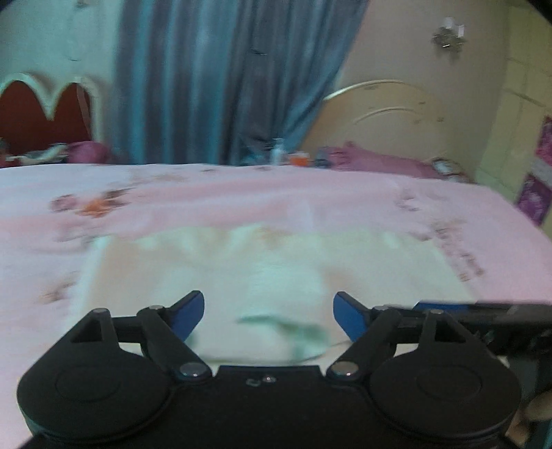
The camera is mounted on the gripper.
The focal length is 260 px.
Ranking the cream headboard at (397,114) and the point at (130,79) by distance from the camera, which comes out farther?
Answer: The cream headboard at (397,114), it's more distant.
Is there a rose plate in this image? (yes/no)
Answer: No
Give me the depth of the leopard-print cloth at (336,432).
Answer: The camera can't see the leopard-print cloth from here.
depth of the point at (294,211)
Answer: I'd say 37.4 centimetres.
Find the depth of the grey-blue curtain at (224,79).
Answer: About 119.5 centimetres.
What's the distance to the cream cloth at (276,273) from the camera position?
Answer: 26.8 centimetres, roughly.
